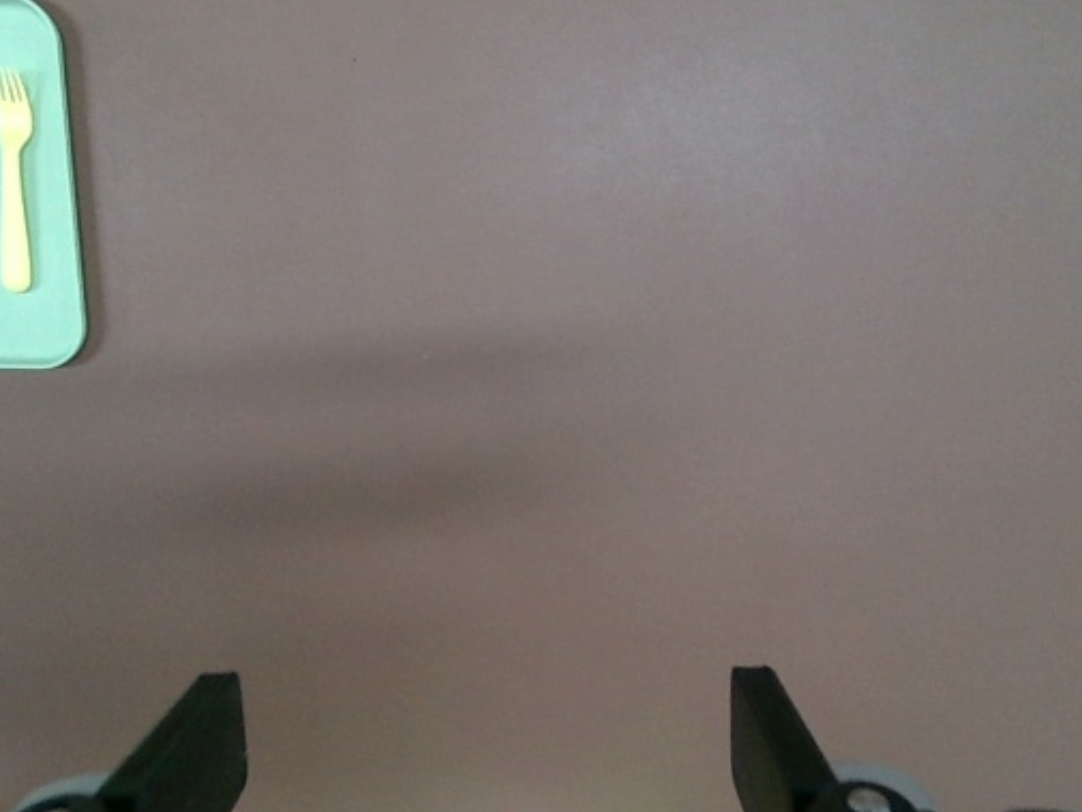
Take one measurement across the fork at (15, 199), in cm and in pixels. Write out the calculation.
True size ≈ 15.8 cm
Edges: (10, 68), (20, 291)
Size in the image = √((20 - 10)² + (291 - 68)²) = 223 px
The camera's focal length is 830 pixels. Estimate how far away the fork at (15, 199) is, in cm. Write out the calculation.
Distance from the camera = focal length · true size / size in the image = 830 · 15.8 / 223 = 58.8 cm
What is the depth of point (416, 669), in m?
0.665
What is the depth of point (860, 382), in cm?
61.0
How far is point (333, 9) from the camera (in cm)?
57.3
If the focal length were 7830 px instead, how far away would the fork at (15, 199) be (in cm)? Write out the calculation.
Distance from the camera = focal length · true size / size in the image = 7830 · 15.8 / 223 = 554.8 cm
